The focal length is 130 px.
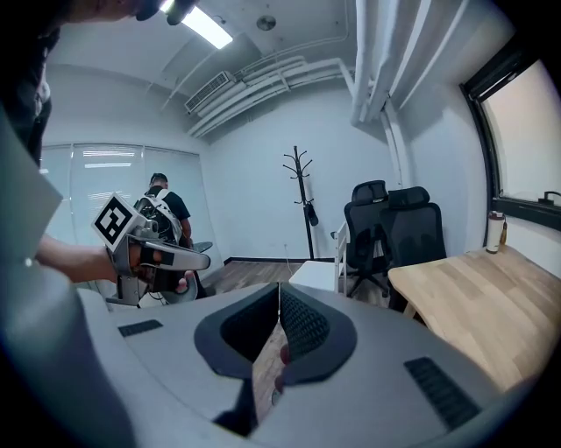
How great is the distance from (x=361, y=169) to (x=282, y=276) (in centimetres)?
185.5

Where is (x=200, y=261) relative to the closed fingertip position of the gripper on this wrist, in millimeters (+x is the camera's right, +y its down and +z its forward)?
(-105, 3, 55)

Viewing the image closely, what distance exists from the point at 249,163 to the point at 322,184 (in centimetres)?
124.0

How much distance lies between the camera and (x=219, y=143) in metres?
2.235

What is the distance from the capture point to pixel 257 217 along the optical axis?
227.8 cm

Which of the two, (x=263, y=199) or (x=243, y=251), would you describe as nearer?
(x=263, y=199)

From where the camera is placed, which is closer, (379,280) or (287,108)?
(379,280)

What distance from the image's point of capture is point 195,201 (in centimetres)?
220.3

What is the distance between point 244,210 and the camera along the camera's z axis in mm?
2341

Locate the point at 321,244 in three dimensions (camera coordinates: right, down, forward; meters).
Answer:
(0.609, 0.365, 1.968)

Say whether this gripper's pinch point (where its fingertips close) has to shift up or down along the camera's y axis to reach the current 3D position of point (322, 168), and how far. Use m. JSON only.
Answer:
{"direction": "up", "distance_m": 0.768}

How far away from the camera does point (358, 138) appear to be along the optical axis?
1.416 m

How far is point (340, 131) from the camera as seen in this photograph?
1.483m

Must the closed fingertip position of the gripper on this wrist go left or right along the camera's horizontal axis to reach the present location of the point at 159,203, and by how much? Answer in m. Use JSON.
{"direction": "left", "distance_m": 0.968}

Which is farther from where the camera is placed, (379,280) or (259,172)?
(259,172)

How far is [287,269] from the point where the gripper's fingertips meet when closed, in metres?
2.088

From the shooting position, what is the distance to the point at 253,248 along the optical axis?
2.501m

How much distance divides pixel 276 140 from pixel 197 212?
188.0 centimetres

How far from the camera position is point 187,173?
203.9 cm

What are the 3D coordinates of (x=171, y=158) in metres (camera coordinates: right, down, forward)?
(-1.845, -1.042, 1.723)

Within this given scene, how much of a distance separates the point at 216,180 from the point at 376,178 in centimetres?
269.2

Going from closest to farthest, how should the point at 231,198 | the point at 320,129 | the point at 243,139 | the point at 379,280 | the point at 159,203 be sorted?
the point at 159,203, the point at 379,280, the point at 320,129, the point at 243,139, the point at 231,198

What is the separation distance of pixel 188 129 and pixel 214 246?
236.2 centimetres

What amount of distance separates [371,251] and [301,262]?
1.303m

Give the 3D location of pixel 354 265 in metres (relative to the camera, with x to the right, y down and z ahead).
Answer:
(0.669, 0.411, 1.092)

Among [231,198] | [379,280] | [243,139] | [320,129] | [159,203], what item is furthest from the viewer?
[231,198]

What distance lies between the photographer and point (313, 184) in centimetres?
179.0
